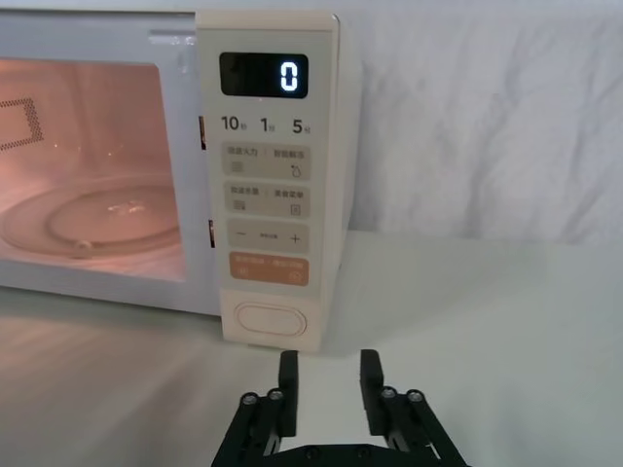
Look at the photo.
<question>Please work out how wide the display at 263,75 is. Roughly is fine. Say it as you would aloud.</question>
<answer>twenty-four millimetres</answer>
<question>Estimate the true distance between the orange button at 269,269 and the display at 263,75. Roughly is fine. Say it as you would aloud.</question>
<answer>one hundred twenty-nine millimetres</answer>
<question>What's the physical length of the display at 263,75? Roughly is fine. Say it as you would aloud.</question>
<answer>fifty-two millimetres</answer>
